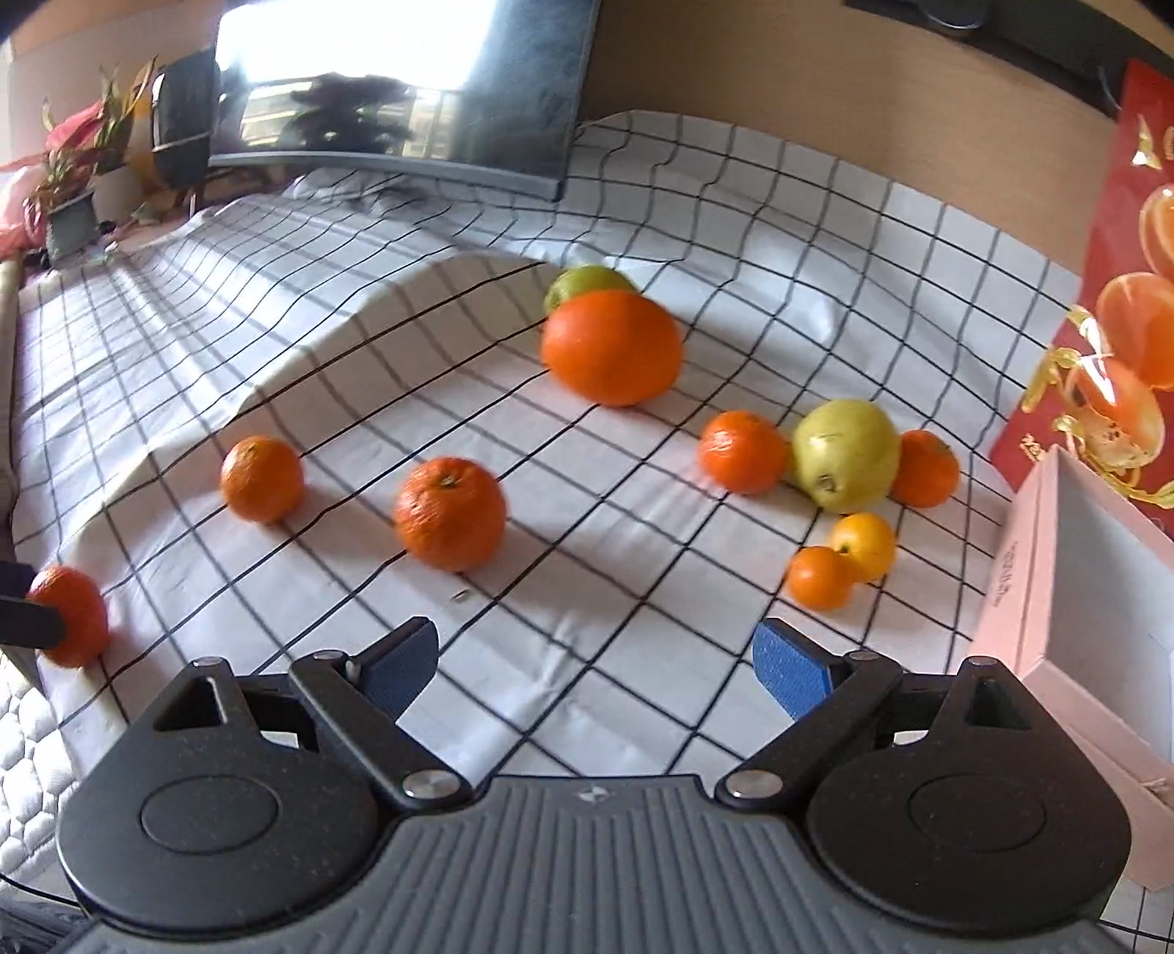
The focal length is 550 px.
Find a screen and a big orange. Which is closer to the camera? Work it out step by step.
Screen: at (353, 74), depth ≈ 41.3 cm
Big orange: at (611, 346), depth ≈ 29.3 cm
Compare the depths: 29.3 < 41.3
Closer: big orange
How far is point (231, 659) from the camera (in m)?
0.185
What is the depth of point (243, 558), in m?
0.222
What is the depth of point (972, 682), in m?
0.069
